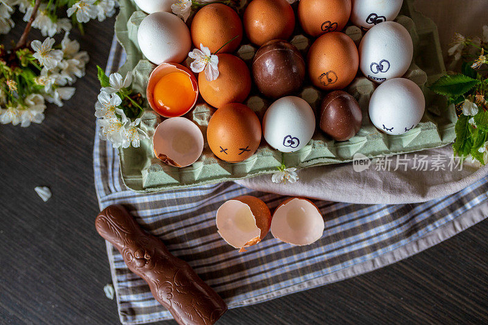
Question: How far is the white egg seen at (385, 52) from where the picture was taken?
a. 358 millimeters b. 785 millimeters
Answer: a

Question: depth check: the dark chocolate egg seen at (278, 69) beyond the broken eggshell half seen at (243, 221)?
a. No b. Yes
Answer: a

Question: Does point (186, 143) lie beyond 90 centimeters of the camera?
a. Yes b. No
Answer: b

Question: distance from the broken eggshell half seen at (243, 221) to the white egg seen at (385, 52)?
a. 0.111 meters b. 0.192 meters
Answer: b

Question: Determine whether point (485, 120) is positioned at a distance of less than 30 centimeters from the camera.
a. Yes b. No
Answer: b

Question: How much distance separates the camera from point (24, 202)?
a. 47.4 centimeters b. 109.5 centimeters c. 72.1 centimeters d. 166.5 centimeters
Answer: a

